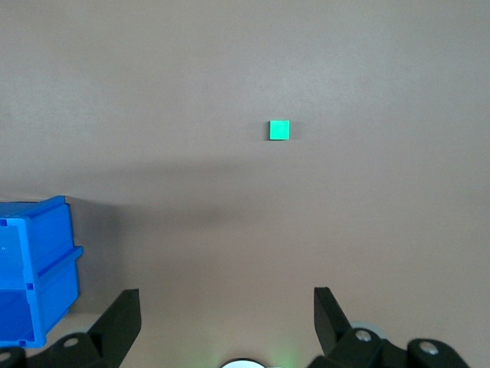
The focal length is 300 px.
1. alignment move for the green cube at [279, 126]? I need it in cm.
I'd say 7.7cm to the right and 12.3cm up.
2. Along the approach direction, how far is the green cube at [279, 126] past the fingertips? I need it in cm.
Around 41.0cm forward.
